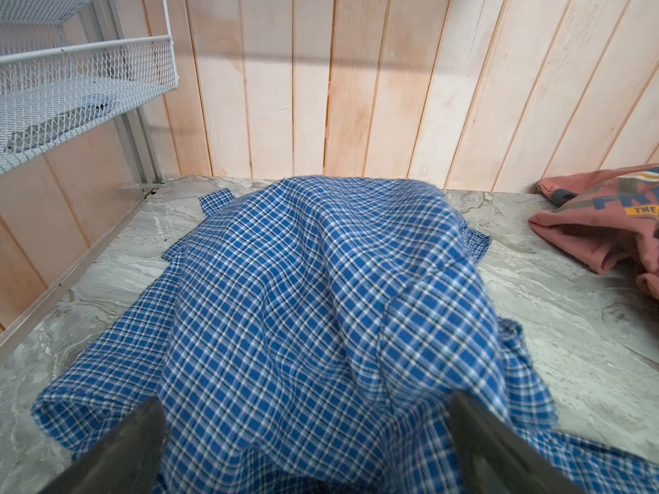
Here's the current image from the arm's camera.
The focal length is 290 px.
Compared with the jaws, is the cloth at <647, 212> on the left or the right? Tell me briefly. Easy: right.
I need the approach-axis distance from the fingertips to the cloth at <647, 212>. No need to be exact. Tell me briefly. Approx. 7 inches.
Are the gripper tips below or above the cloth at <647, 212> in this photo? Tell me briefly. In the photo, the gripper tips are below the cloth at <647, 212>.
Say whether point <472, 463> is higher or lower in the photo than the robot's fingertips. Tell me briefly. In the photo, point <472, 463> appears lower than the robot's fingertips.
